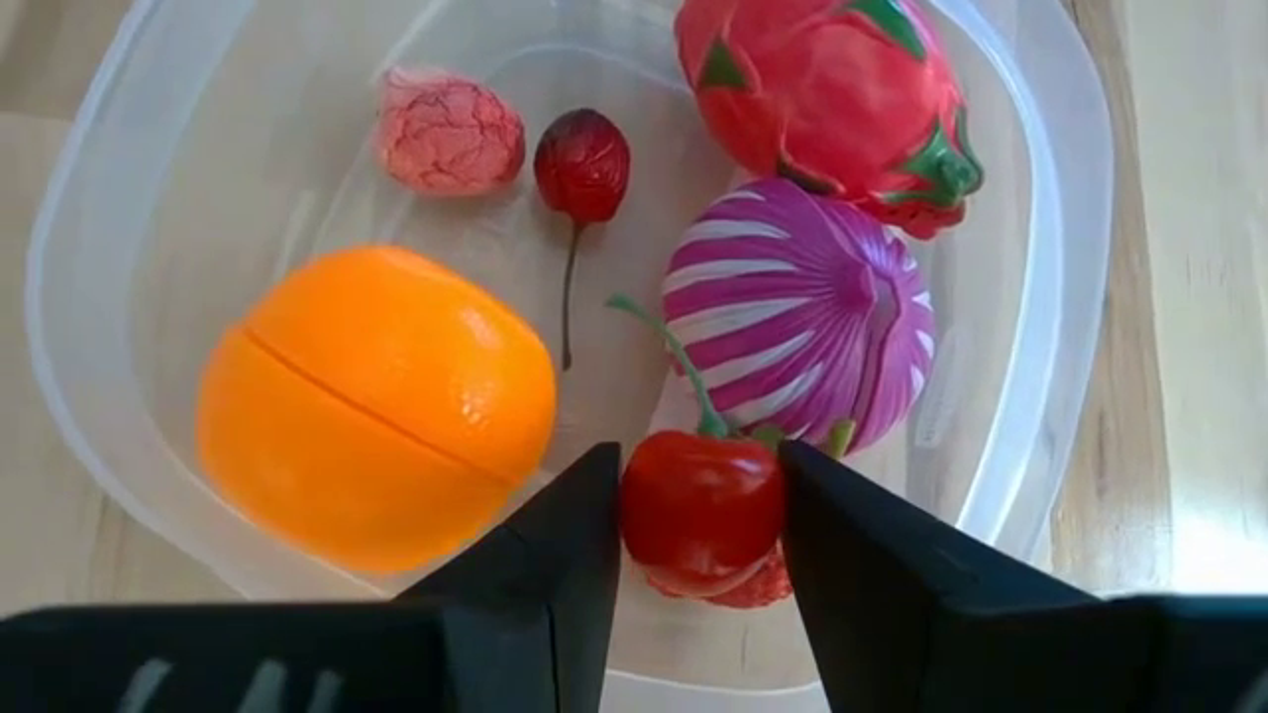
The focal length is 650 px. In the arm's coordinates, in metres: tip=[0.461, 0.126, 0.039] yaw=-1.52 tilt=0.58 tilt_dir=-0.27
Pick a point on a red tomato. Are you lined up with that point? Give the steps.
Red tomato: at (702, 484)
Where the gripper would land: (709, 468)
Error right in the image: about -0.006 m
Error up in the image: about -0.003 m
Image right, in the arm's axes = (cos(yaw), sin(yaw)) = (cos(-1.52), sin(-1.52)) = (0.051, -0.999)
Image up, in the arm's axes = (-sin(yaw), cos(yaw)) = (0.999, 0.051)
Move = error right * image right + error up * image up = -0.006 * (0.051, -0.999) + (-0.003) * (0.999, 0.051) = (-0.003, 0.006) m
Goal = tip + move = (0.461, 0.126) + (-0.003, 0.006) = (0.458, 0.132) m
Distance to move = sqrt((-0.003)^2 + 0.006^2) = 0.007 m
Lined up (within 0.02 m)? 0.007 < 0.02, so yes
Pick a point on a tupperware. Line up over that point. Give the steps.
Tupperware: at (222, 181)
Where the gripper would land: (709, 468)
Error right in the image: about -0.096 m
Error up in the image: about 0.060 m
Image right, in the arm's axes = (cos(yaw), sin(yaw)) = (cos(-1.52), sin(-1.52)) = (0.051, -0.999)
Image up, in the arm's axes = (-sin(yaw), cos(yaw)) = (0.999, 0.051)
Move = error right * image right + error up * image up = -0.096 * (0.051, -0.999) + 0.060 * (0.999, 0.051) = (0.055, 0.099) m
Goal = tip + move = (0.461, 0.126) + (0.055, 0.099) = (0.516, 0.225) m
Distance to move = sqrt(0.055^2 + 0.099^2) = 0.113 m
Lined up before the move (within 0.02 m)? 0.113 >= 0.02, so no
